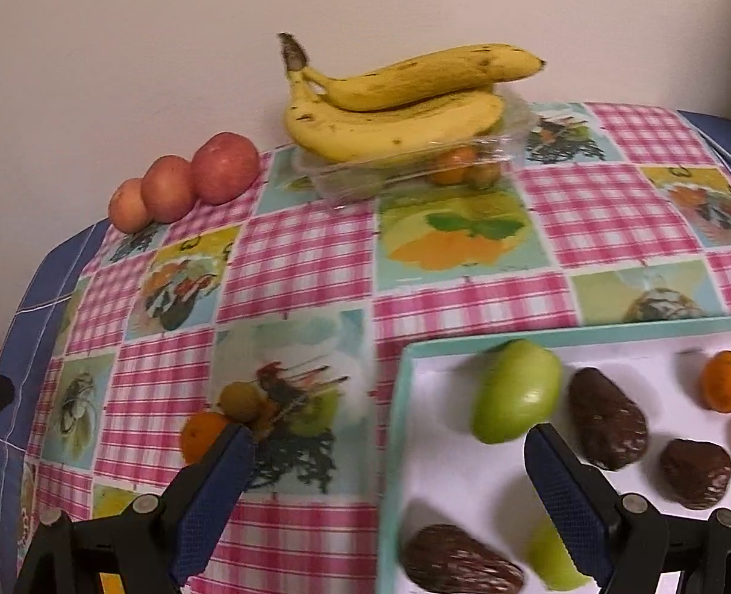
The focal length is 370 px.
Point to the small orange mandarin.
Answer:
(203,435)

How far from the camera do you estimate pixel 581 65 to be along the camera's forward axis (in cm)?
30.0

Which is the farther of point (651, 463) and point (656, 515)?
point (651, 463)

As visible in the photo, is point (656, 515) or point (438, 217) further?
point (438, 217)

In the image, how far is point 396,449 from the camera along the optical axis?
15.9cm

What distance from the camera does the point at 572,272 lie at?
0.205 meters

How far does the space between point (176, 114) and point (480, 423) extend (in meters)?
0.471

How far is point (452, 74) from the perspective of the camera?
24.3cm

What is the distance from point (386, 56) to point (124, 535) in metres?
0.417

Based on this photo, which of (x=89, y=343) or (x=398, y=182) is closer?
(x=398, y=182)

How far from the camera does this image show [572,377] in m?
0.161

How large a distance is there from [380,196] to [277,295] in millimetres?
111

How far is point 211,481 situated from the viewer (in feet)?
0.256

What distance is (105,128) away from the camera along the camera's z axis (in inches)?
15.06

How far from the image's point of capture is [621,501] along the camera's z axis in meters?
0.059

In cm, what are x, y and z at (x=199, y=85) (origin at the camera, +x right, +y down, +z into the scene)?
(-20.0, -25.5, 35.5)

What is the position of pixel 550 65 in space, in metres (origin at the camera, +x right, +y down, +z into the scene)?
(0.196, -0.259, 0.310)

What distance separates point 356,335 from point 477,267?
87 mm
